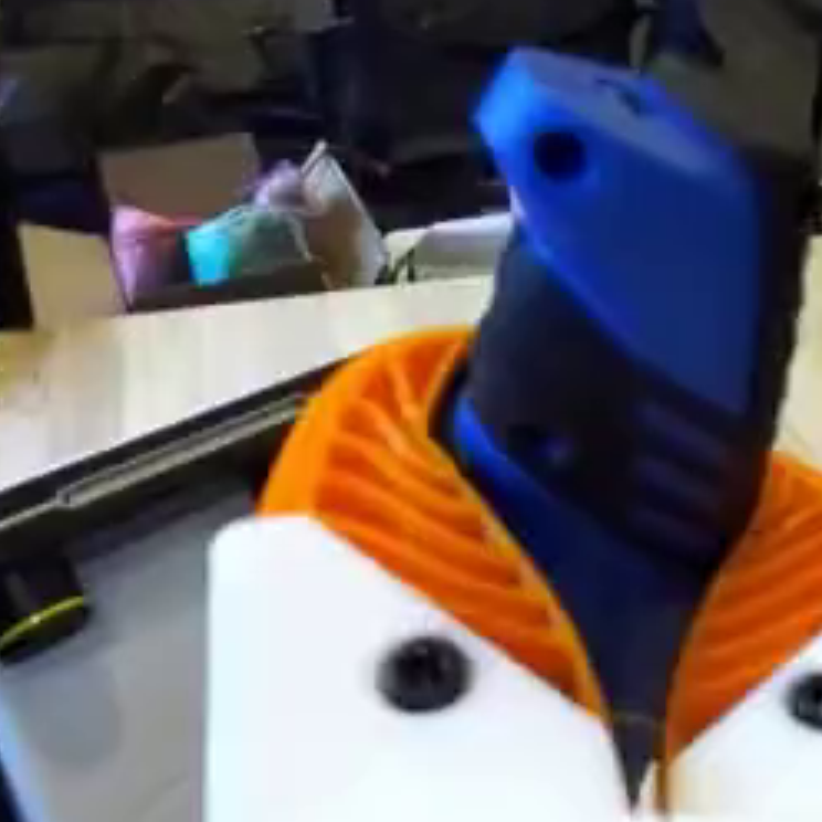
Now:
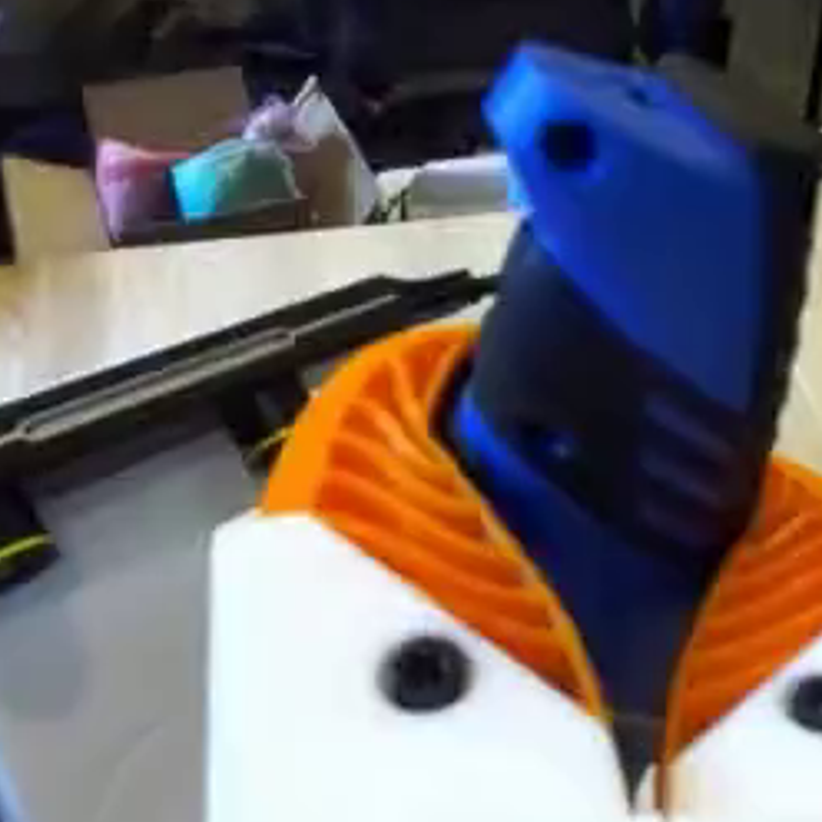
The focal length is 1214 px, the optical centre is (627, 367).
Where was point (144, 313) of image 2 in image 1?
[164, 376]
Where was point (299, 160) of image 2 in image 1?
[310, 225]
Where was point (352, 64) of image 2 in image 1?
[360, 127]
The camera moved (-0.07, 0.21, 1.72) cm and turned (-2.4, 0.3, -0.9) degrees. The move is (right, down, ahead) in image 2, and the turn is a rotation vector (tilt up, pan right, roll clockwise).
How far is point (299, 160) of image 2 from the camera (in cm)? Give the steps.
In image 1: (310, 225)
Lens distortion: small
Corrected for the turn = (310, 225) rotated by (2.4, -0.3, 0.9) degrees = (304, 168)
Parallax in y = 168 − 160 = 8 px, too small to triangulate
Estimated depth ≈ 106.2 cm
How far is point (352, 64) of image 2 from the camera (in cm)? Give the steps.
In image 1: (360, 127)
Lens distortion: small
Corrected for the turn = (360, 127) rotated by (2.4, -0.3, 0.9) degrees = (355, 69)
Parallax in y = 69 − 64 = 5 px, too small to triangulate
Estimated depth ≈ 185.0 cm
